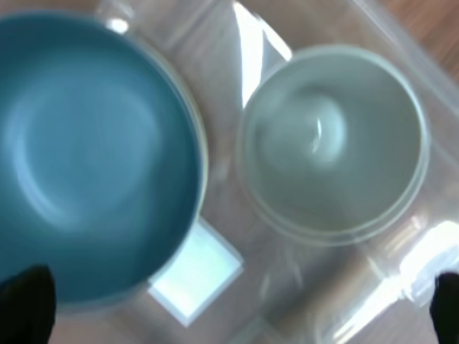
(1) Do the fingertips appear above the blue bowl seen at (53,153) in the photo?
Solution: No.
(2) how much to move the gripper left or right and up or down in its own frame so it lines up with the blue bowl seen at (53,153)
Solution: Shift 14.0 centimetres to the left and 5.3 centimetres down.
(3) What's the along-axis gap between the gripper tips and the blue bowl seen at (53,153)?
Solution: Roughly 17.6 centimetres.
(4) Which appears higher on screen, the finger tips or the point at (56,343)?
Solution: In the photo, the finger tips appear higher than the point at (56,343).
